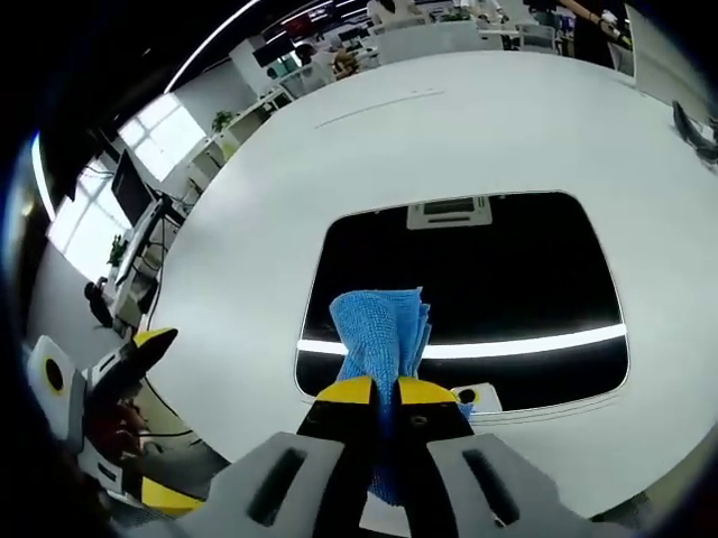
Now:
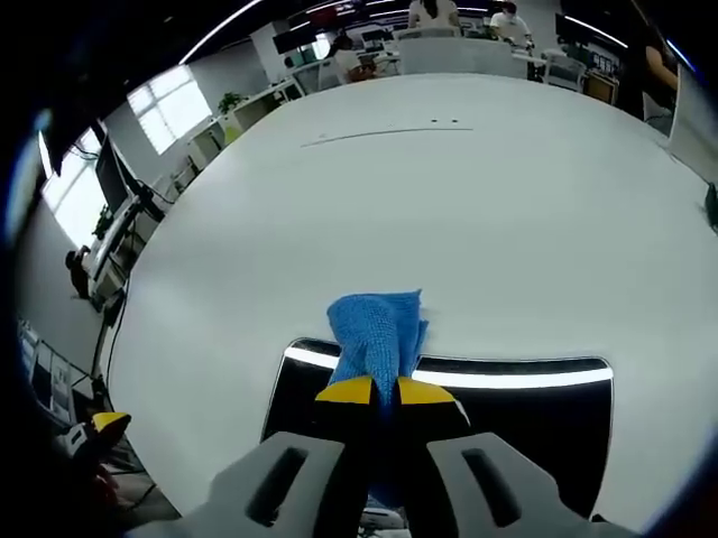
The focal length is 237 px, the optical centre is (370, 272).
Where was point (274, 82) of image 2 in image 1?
[261, 95]
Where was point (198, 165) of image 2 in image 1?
[200, 185]
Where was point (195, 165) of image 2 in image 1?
[198, 185]
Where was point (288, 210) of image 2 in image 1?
[316, 163]
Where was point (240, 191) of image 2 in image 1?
[268, 167]
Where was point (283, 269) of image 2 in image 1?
[321, 192]
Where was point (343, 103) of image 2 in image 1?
[338, 95]
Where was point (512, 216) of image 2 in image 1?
[477, 132]
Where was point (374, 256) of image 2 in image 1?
[385, 168]
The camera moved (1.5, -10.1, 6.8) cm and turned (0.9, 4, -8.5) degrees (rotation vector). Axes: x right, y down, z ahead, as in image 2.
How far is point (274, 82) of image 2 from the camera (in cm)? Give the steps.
Match in image 1: (261, 95)
Lens distortion: too large to triangulate
Depth ≈ 319.7 cm
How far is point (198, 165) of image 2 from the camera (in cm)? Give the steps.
Match in image 1: (200, 185)
Lens distortion: too large to triangulate
Depth ≈ 327.0 cm
